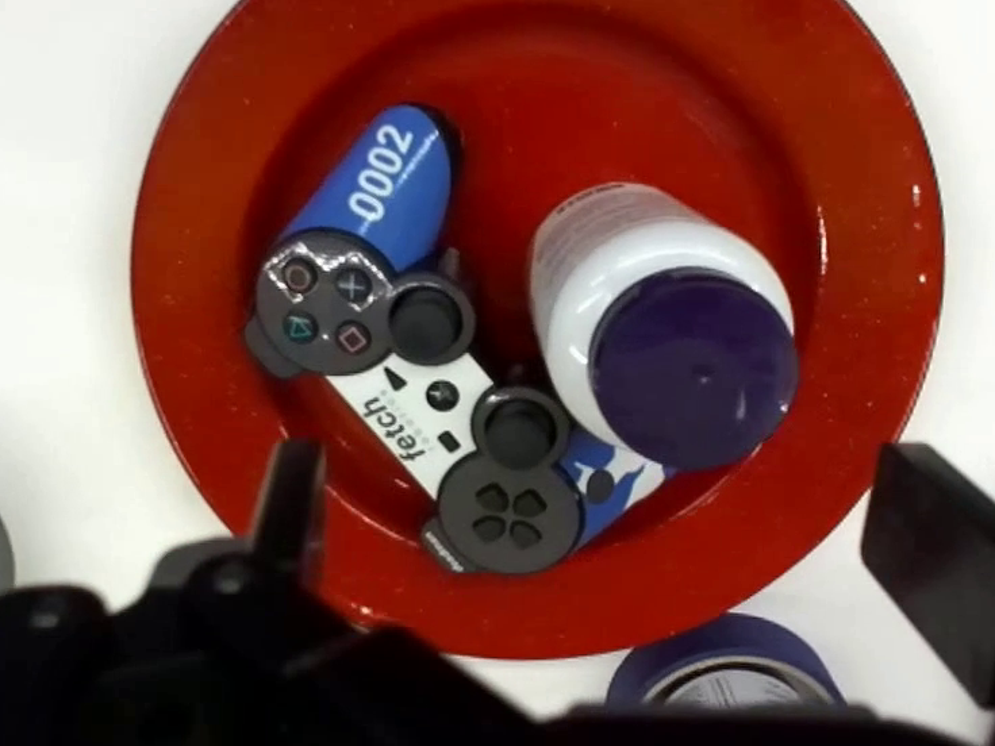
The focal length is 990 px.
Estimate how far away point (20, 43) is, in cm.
32.8
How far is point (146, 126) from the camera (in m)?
0.334
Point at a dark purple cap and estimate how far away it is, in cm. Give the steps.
Location: (695, 369)
Endpoints: (603, 318), (780, 419)
Size in pixels = sqrt((780 - 603)^2 + (419 - 318)^2) = 204 px
Actual size: about 4.7 cm
Distance from the camera = focal length * actual size / size in pixels = 990 * 4.7 / 204 = 22.8 cm
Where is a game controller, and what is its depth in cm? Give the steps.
Location: (365, 315)
Endpoints: (317, 190), (555, 561)
Size in pixels = sqrt((555 - 317)^2 + (561 - 190)^2) = 441 px
Actual size: about 13.8 cm
Distance from the camera = focal length * actual size / size in pixels = 990 * 13.8 / 441 = 31.0 cm
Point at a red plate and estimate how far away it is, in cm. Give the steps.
Location: (629, 47)
Endpoints: (133, 269), (940, 269)
Size in pixels = 940 - 133 = 807 px
Actual size: about 26.2 cm
Distance from the camera = focal length * actual size / size in pixels = 990 * 26.2 / 807 = 32.1 cm
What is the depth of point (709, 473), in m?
0.351
